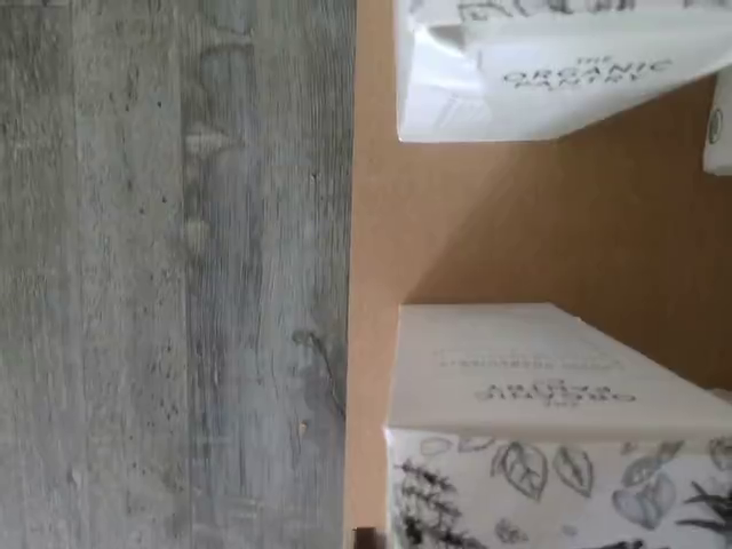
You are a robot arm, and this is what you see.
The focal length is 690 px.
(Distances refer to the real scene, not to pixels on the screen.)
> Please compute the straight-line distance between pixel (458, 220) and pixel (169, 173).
Approximately 0.162 m.
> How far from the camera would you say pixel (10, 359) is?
Approximately 0.376 m.
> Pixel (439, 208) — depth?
Approximately 0.295 m.
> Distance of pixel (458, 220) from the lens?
Approximately 0.295 m.
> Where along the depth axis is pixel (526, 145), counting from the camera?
Approximately 0.290 m.
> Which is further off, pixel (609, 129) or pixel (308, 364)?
Pixel (308, 364).
